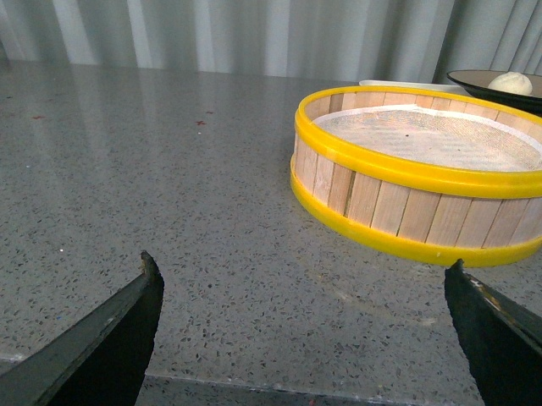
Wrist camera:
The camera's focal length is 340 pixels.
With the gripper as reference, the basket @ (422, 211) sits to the right.
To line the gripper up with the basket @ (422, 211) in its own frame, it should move 8.4 cm to the right and 3.6 cm down.
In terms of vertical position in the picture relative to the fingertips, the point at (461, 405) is further down.
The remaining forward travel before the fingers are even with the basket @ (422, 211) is 10.0 cm.
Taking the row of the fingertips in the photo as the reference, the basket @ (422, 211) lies above it.
